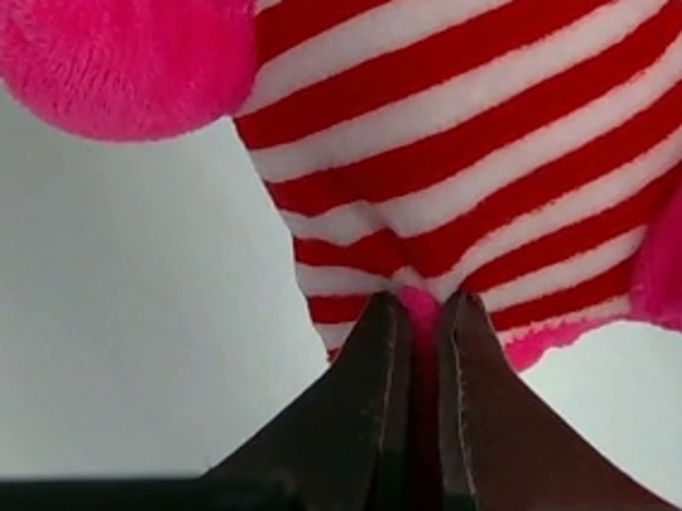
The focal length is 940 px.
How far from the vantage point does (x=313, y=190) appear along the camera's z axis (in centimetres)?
14.1

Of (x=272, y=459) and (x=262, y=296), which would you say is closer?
(x=272, y=459)

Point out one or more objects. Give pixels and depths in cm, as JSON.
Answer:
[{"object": "doll", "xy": [457, 77], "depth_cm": 12.9}]

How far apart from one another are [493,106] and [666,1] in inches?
1.31

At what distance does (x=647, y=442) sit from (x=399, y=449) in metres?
0.367

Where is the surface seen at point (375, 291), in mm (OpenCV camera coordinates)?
(5, 5, 142)

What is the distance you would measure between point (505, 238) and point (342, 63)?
0.116 ft

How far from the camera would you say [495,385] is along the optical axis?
102mm

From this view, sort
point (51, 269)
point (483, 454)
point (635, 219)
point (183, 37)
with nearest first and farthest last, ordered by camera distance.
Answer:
1. point (483, 454)
2. point (183, 37)
3. point (635, 219)
4. point (51, 269)

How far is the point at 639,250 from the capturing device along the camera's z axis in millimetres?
145

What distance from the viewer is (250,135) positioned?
0.466 feet

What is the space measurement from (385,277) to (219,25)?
0.044m

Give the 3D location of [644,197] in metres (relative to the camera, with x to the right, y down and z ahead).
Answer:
(0.047, -0.009, 0.141)

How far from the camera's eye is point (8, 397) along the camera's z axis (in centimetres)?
41.1

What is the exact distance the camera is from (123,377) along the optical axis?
16.23 inches

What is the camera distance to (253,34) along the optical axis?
0.132m

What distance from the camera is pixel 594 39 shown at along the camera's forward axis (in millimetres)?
130

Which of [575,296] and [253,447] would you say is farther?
[575,296]
